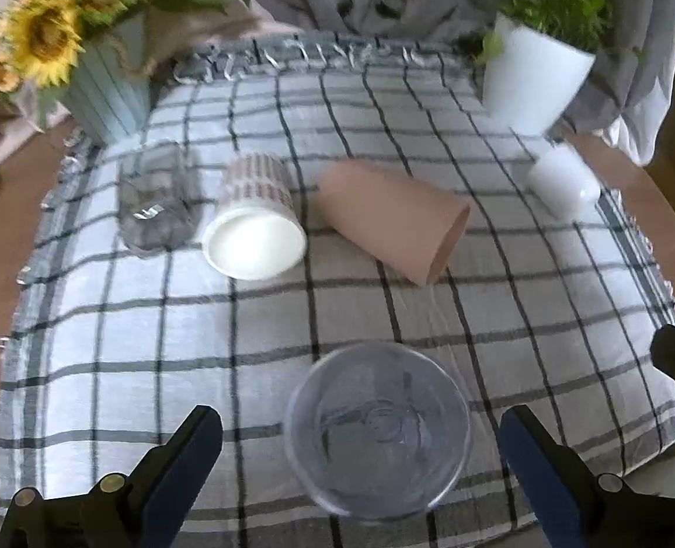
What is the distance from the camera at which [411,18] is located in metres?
0.431

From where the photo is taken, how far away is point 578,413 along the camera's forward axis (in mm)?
224

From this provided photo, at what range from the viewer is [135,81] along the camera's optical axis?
1.134ft

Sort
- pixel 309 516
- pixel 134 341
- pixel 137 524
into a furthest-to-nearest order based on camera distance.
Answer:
pixel 134 341
pixel 309 516
pixel 137 524

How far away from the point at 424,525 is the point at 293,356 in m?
0.149

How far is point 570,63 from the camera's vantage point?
31.1 cm

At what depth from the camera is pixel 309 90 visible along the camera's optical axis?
44.7 centimetres

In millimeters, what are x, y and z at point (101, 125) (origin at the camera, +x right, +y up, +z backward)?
(-303, 198, -360)

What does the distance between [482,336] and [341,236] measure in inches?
5.66

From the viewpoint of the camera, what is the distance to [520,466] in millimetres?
81

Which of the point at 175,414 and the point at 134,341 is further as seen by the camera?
the point at 134,341

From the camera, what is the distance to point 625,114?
0.444 metres

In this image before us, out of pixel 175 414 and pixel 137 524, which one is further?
pixel 175 414

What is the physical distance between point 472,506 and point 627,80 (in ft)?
1.950

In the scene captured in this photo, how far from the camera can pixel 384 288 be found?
0.281 metres

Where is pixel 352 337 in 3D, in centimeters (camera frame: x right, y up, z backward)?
(1.1, -4.6, -25.8)

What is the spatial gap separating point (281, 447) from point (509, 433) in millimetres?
164
